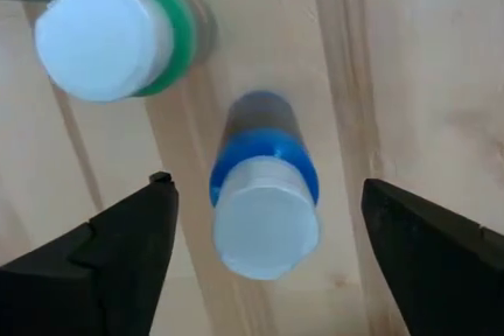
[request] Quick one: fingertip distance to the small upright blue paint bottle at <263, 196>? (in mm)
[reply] 20
